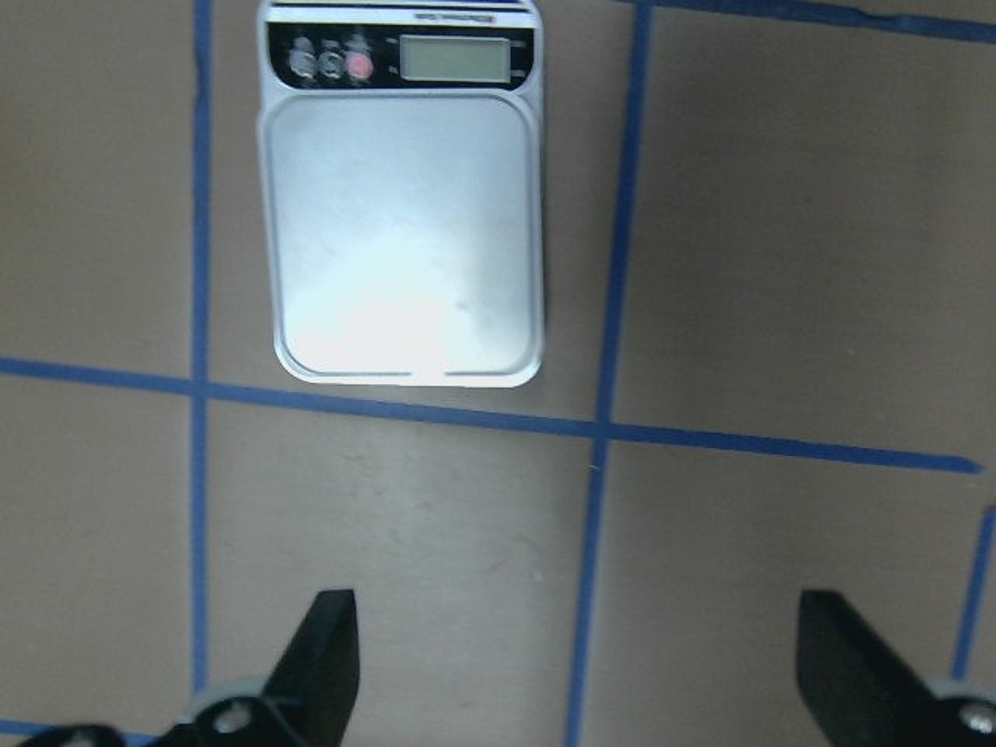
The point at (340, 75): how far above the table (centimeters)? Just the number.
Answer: 2.4
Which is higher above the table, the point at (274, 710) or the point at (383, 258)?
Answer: point at (274, 710)
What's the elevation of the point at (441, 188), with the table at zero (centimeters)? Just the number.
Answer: 3.0
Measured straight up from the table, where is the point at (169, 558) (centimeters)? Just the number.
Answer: 0.0
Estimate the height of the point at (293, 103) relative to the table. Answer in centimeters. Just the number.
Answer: 3.4
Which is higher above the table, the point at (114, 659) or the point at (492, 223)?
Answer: point at (492, 223)
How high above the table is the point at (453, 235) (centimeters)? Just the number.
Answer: 3.1
